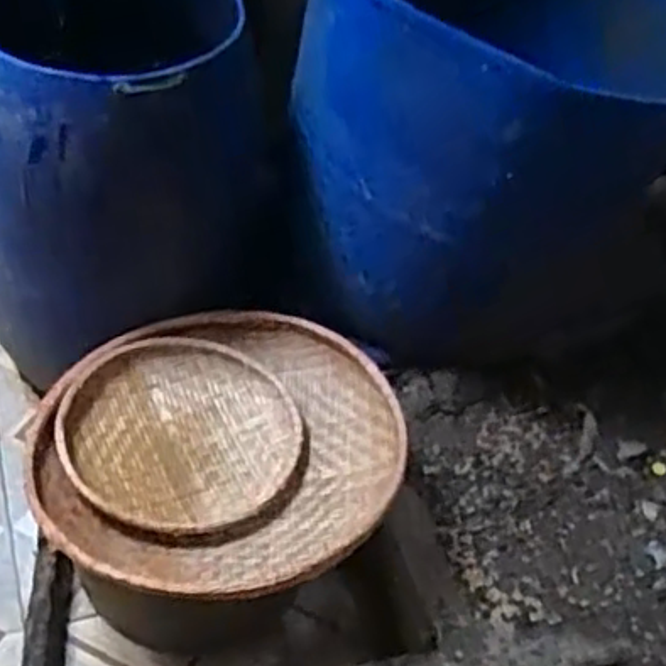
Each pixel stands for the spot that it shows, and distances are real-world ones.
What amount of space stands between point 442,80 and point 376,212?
0.820 feet

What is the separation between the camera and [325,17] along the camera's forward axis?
148.6 cm

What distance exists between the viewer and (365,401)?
1539mm

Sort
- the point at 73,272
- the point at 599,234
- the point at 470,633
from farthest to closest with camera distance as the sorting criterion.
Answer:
the point at 599,234 → the point at 73,272 → the point at 470,633

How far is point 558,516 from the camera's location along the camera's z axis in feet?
5.434

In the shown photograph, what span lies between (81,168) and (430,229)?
529mm

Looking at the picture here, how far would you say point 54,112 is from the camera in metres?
1.347

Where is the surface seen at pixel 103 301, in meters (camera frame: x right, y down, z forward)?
(-0.400, -0.053, 1.698)

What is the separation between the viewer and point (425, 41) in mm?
1380

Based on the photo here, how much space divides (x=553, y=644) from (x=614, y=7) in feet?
3.306

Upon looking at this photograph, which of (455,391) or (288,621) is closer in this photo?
(288,621)

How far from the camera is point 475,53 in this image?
1.310 meters

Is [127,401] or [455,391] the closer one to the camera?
[127,401]

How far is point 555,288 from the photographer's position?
1857 mm

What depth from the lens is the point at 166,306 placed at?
1699mm

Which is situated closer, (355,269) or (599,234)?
(355,269)

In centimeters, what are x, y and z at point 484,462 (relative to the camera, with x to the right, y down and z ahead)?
(27.0, 23.2, 171.7)

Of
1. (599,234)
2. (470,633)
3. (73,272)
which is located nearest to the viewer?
(470,633)

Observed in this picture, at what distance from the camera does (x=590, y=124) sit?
4.530ft

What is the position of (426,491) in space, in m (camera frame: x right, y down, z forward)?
(0.160, 0.270, 1.635)

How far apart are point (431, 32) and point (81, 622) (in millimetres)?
1058

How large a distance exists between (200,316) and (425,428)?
451mm

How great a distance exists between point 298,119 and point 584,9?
48.9 cm
